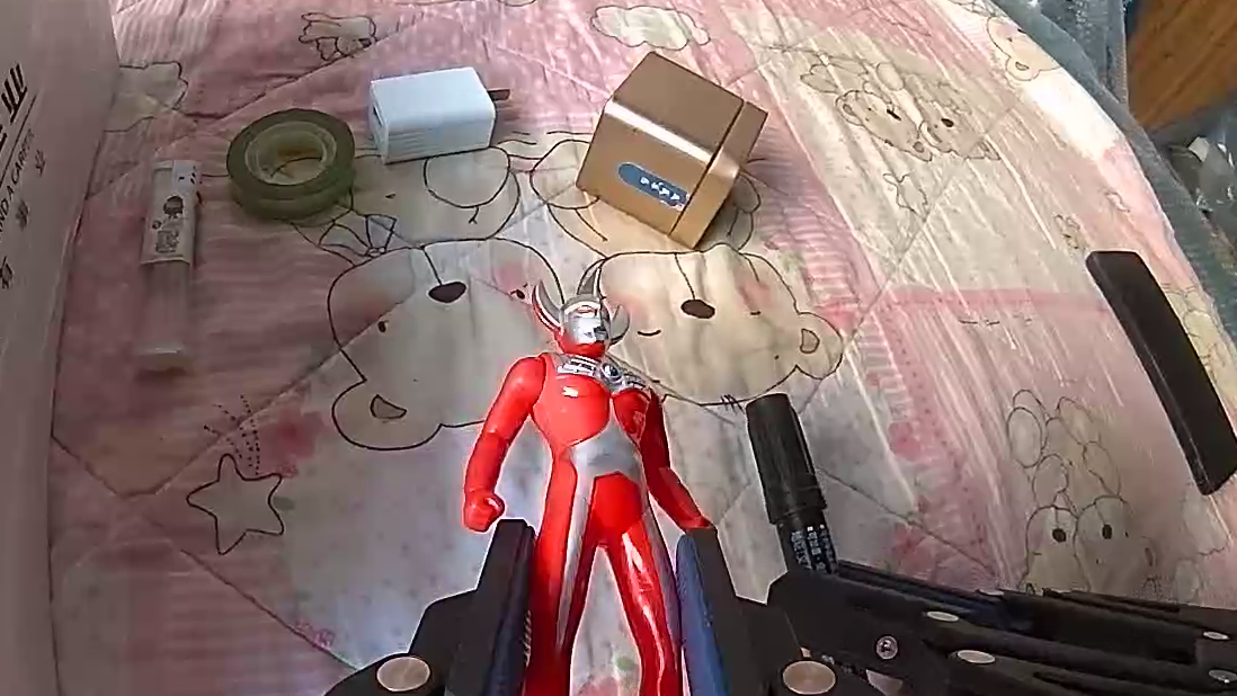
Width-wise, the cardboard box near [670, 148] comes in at two inches.
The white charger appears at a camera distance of nine inches.
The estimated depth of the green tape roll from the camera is nine inches.
